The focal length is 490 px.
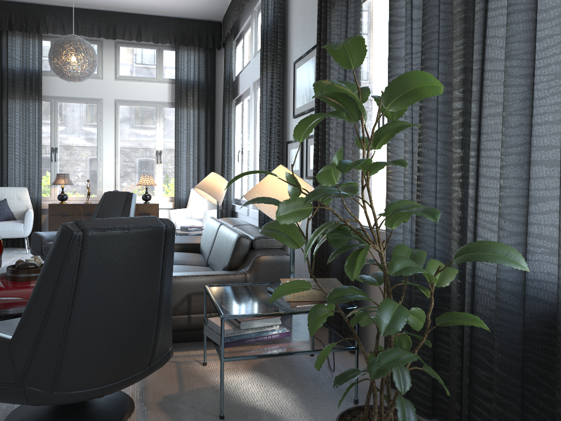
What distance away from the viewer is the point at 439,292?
1.91 m

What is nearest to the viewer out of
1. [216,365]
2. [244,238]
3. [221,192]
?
[216,365]

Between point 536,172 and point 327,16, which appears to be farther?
point 327,16

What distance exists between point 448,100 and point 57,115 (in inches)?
244

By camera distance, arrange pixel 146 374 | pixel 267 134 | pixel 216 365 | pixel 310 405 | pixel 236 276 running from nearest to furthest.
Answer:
pixel 146 374
pixel 310 405
pixel 216 365
pixel 236 276
pixel 267 134

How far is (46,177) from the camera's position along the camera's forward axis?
6.77 m

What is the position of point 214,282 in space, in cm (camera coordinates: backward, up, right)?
(-260, -49, -35)

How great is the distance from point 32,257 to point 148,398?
1.57 meters

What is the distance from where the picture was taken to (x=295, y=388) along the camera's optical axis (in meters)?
2.21

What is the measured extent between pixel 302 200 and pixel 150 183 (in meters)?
5.57

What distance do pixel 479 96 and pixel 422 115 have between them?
1.17 feet

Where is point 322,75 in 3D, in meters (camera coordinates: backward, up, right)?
(-3.09, 0.74, 0.27)

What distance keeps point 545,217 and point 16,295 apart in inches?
108

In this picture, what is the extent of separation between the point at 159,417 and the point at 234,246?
3.69ft

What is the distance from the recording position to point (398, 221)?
1.40 meters

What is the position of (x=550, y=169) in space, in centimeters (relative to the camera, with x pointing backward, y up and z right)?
(-142, 6, 79)

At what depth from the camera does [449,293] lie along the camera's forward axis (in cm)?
187

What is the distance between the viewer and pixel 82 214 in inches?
253

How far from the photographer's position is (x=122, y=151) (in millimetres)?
7033

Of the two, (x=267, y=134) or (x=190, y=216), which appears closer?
(x=267, y=134)

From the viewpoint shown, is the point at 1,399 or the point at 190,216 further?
the point at 190,216

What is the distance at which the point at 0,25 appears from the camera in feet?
21.0

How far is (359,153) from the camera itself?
2.61 metres
